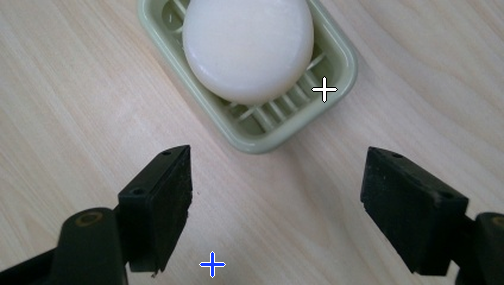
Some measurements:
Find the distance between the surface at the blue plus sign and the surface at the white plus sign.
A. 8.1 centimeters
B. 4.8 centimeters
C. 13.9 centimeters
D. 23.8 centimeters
C
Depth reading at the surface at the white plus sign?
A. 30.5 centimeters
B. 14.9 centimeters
B
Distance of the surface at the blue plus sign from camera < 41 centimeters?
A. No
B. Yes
B
